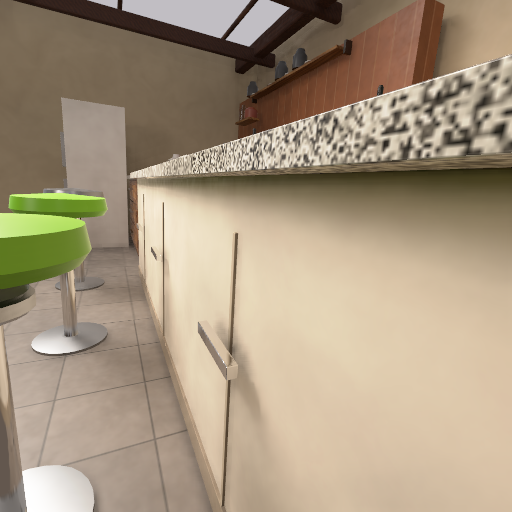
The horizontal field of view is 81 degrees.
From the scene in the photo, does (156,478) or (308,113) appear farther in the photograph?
(308,113)

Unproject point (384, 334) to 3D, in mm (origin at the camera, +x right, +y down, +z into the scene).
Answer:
(130, 80, 305)

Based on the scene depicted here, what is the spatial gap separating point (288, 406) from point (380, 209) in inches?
13.70

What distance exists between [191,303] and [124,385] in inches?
26.07

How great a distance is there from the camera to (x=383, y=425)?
1.020ft

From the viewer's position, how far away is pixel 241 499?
0.69 m

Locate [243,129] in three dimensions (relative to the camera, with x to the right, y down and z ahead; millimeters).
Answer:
(-227, -2301, 5470)

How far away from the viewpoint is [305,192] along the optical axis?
0.42 m

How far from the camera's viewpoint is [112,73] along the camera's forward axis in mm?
4651

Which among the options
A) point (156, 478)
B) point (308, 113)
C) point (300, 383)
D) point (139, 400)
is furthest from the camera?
point (308, 113)

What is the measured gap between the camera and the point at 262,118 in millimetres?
4787

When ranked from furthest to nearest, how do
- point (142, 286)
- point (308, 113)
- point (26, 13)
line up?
point (26, 13)
point (308, 113)
point (142, 286)

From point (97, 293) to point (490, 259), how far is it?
8.954ft

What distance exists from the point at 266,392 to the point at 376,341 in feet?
1.01

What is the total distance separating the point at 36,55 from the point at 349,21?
4.24 m

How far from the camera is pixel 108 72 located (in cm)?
462.7

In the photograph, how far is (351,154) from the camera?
0.26 meters

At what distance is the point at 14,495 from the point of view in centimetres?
74.5

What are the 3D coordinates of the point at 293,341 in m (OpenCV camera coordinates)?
(0.058, 0.131, 0.462)

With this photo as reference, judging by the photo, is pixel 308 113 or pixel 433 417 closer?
pixel 433 417

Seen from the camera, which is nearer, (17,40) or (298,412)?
(298,412)

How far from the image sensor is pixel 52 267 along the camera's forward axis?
0.57m

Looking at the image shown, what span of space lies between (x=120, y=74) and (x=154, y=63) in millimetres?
574
